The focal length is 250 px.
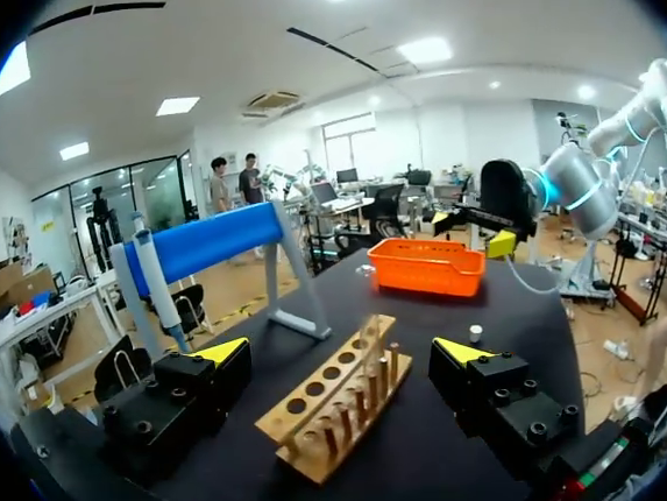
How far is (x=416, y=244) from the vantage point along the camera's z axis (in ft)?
2.249

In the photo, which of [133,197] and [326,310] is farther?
[133,197]

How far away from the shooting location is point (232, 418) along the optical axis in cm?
27.8

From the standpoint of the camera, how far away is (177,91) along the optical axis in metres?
2.296

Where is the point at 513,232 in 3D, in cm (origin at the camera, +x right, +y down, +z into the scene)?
(21.6, -2.2, 23.9)

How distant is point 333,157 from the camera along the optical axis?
6219mm

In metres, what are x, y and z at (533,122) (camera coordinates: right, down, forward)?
(3.971, -2.569, 3.210)

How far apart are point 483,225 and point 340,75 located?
3.806m

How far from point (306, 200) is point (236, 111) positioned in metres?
2.614

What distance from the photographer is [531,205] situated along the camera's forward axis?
1.021ft

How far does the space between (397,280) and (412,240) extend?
0.502 feet

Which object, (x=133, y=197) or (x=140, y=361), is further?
(x=133, y=197)

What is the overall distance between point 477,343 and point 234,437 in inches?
16.48

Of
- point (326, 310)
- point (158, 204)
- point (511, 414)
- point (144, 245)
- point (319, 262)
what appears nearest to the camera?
point (511, 414)

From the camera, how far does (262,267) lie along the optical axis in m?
3.238

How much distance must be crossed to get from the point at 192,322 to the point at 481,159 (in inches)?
209.24

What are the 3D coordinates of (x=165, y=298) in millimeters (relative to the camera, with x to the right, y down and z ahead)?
(-193, 55, 234)

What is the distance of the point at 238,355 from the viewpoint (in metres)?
0.100

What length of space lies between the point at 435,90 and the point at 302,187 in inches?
127.18

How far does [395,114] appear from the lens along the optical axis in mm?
4914

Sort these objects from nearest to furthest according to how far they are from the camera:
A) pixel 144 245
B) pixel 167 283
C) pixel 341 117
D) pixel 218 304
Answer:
pixel 144 245 → pixel 167 283 → pixel 218 304 → pixel 341 117

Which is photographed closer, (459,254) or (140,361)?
(459,254)

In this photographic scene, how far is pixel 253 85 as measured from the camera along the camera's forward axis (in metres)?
2.913
